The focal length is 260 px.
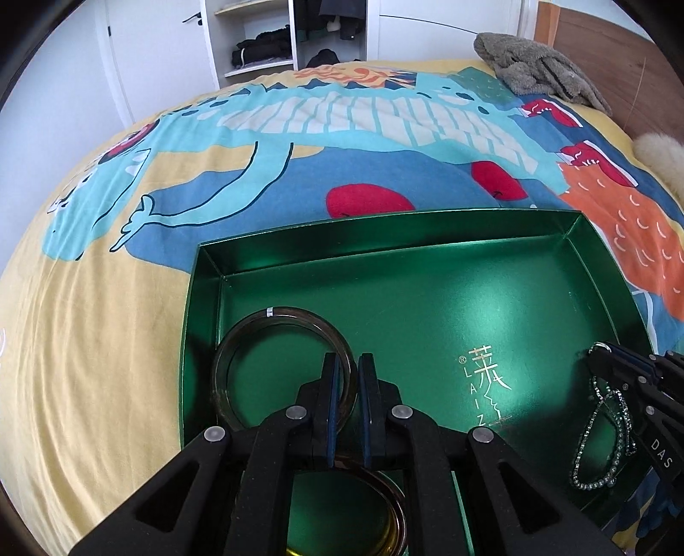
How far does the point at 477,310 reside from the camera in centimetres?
14.5

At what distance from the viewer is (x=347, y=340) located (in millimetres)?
137

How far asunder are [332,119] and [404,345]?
0.281m

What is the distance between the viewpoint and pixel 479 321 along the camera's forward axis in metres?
0.142

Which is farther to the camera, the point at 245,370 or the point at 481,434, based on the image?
the point at 245,370

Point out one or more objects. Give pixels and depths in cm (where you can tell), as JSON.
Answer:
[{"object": "green tray", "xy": [427, 231], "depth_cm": 15.6}, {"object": "wooden headboard", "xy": [620, 51]}, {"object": "brown translucent bangle", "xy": [273, 314]}, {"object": "grey garment", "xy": [534, 72]}, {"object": "white fluffy cushion", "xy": [658, 154]}]

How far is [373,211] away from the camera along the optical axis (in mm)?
182

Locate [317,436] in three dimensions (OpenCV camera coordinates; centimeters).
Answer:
(-0.9, 4.4, 7.1)

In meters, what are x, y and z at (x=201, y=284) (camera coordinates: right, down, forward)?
(-0.080, -0.004, 0.128)

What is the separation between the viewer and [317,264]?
0.160m

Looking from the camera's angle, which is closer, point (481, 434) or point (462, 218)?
point (481, 434)

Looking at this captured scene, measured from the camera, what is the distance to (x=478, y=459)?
0.053 m

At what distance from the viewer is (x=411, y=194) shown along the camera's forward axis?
0.636 ft

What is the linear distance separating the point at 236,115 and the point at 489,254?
0.412m

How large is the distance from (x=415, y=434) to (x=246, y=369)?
0.094 meters

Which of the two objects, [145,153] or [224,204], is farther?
[145,153]

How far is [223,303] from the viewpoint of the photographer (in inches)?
5.74

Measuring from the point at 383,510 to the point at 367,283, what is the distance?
0.124m
